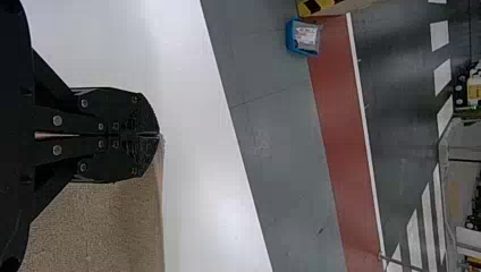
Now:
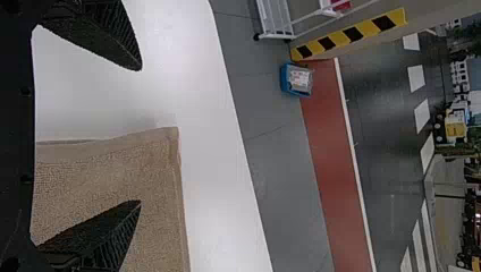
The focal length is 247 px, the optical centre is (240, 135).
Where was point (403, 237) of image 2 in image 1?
[412, 200]
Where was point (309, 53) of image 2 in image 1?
[317, 8]
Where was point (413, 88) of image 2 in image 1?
[435, 47]
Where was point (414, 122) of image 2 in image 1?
[433, 84]
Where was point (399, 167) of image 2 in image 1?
[413, 130]
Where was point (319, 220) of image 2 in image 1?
[325, 182]
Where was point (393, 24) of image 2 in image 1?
out of view
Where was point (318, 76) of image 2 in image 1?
[327, 33]
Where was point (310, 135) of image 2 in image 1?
[317, 97]
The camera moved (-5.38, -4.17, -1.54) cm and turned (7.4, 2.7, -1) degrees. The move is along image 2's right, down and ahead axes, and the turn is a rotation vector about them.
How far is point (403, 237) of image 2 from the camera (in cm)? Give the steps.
Same point in image 1: (412, 200)
Lens distortion: small
With the camera's turn undone = (412, 200) rotated by (-7.4, -2.7, 1) degrees = (401, 236)
Shift in x = 401 - 403 = -2 px, too small to triangulate
Depth ≈ 384.1 cm
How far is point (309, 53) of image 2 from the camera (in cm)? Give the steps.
Same point in image 1: (317, 8)
Lens distortion: small
With the camera's turn undone = (317, 8) rotated by (-7.4, -2.7, 1) degrees = (302, 49)
Shift in x = 302 - 309 = -7 px, too small to triangulate
Depth ≈ 193.9 cm
